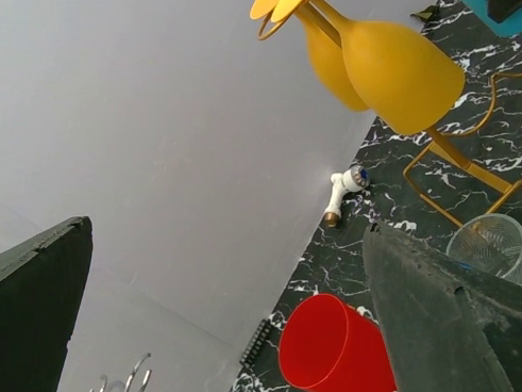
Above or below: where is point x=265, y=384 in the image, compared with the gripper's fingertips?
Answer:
Point x=265, y=384 appears below the gripper's fingertips in the image.
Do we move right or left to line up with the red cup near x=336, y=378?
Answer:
That's right.
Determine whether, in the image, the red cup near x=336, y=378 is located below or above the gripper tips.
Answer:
The red cup near x=336, y=378 appears below the gripper tips in the image.
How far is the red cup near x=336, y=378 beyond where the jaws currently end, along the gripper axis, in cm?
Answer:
2.5 centimeters from the fingertips.
